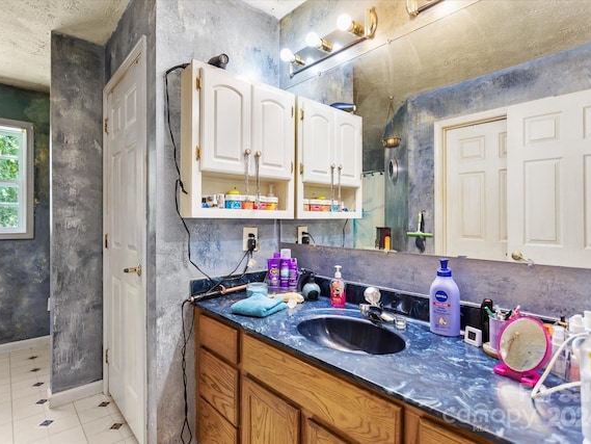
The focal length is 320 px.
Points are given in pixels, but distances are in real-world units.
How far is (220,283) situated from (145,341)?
0.47m

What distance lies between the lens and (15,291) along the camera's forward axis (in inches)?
120

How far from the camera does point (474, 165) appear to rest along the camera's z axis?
3.96 feet

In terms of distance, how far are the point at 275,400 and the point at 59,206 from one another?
1998 mm

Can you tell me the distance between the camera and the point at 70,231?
2.22 m

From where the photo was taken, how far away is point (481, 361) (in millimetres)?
950

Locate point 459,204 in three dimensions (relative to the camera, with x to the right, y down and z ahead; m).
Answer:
(0.63, -0.07, 1.25)

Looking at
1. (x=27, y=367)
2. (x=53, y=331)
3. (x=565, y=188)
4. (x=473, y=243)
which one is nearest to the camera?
(x=565, y=188)

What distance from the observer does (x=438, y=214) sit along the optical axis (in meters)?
1.31

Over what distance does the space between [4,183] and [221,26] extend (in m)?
2.80

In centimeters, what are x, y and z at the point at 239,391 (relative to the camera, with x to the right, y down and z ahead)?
(-23, 70, 133)

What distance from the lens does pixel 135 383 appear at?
1.81 meters

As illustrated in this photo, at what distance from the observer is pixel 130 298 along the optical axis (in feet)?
6.15

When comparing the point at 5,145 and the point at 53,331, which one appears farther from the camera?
the point at 5,145

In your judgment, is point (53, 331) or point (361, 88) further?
point (53, 331)

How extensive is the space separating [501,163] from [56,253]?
2.59m

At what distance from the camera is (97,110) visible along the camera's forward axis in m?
2.32

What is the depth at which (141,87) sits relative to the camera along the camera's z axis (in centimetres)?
167

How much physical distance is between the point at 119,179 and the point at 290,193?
114 centimetres

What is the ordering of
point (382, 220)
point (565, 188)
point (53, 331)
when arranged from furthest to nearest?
1. point (53, 331)
2. point (382, 220)
3. point (565, 188)

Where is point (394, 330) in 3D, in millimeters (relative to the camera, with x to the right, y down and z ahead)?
(374, 410, 1225)

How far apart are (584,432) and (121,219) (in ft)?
7.21

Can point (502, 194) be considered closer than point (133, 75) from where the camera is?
Yes
